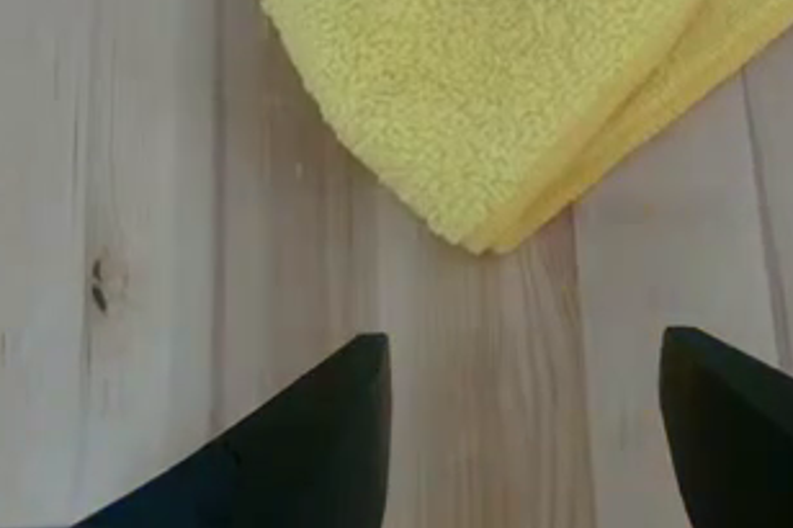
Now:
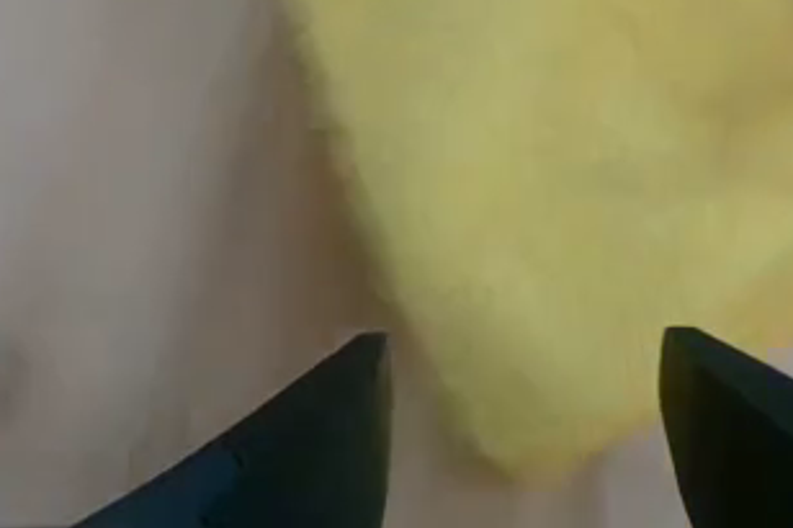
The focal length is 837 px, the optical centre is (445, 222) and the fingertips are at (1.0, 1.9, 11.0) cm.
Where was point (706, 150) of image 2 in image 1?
out of view
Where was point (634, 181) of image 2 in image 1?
out of view
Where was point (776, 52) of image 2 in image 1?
out of view
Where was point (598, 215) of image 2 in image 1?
[502, 19]
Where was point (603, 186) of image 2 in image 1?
out of view
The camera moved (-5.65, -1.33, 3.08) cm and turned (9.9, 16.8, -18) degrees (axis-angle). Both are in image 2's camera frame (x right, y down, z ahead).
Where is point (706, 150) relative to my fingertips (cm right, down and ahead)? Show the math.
Match in image 1: out of view, so can't triangulate
Depth by eye ≈ 16.2 cm
Right of the camera = (x − centre x) × depth / focal length = (706 − 445) × 16.2 / 837 = 5.1 cm
Down from the camera = (y − centre y) × depth / focal length = (150 − 222) × 16.2 / 837 = -1.4 cm
Offset = (right, down, depth) − fingertips = (5.1, -1.4, 16.2) − (1.0, 1.9, 11.0) = (4.1, -3.3, 5.2) cm
Between the fingers? no
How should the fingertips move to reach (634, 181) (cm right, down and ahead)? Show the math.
Match in image 1: out of view, so can't triangulate
Depth by eye ≈ 15.4 cm
Right of the camera = (x − centre x) × depth / focal length = (634 − 445) × 15.4 / 837 = 3.5 cm
Down from the camera = (y − centre y) × depth / focal length = (181 − 222) × 15.4 / 837 = -0.8 cm
Offset = (right, down, depth) − fingertips = (3.5, -0.8, 15.4) − (1.0, 1.9, 11.0) = (2.5, -2.7, 4.4) cm
Between the fingers? no
